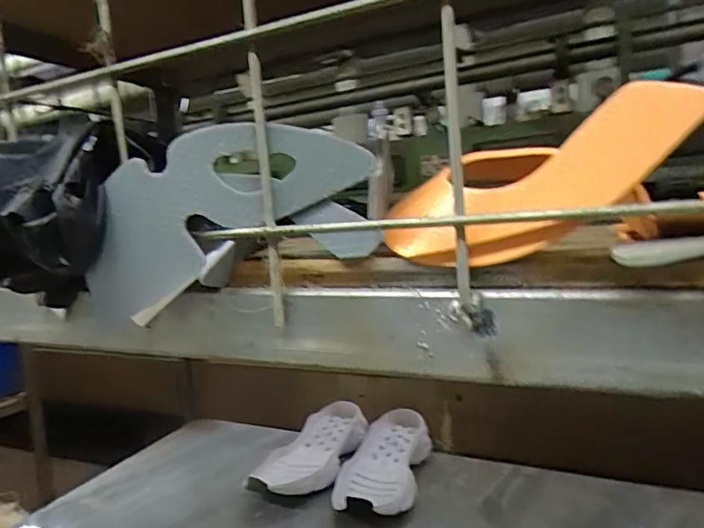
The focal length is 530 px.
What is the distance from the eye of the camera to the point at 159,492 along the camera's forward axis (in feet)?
2.599

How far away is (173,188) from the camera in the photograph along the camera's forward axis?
0.627 ft

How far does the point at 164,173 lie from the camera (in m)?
0.191

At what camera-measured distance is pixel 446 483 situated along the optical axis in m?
0.777

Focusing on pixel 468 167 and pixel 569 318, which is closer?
pixel 569 318

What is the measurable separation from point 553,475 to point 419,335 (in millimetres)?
721

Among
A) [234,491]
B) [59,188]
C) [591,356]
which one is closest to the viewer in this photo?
[591,356]

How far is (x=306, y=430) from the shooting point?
35.33 inches

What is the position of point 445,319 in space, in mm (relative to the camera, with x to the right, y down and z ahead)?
(30, 18, 169)

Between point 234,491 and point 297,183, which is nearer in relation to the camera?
point 297,183

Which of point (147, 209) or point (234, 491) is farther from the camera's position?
point (234, 491)

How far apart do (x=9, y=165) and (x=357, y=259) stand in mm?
127

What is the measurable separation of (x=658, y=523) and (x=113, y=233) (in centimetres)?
73.0

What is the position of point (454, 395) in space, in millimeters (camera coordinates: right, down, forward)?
(292, 377, 1523)

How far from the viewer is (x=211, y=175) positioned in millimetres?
189

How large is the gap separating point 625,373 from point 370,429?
779 millimetres

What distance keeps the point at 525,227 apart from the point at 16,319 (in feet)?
0.822

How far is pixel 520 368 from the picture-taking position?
6.36 inches

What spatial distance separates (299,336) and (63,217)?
0.093m

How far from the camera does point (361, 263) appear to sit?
182mm

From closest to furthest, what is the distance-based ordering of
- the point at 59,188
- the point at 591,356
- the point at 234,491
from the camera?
the point at 591,356 → the point at 59,188 → the point at 234,491

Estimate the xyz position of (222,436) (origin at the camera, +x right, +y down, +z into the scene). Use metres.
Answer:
(-0.243, 0.324, 0.974)

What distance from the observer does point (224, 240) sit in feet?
0.636
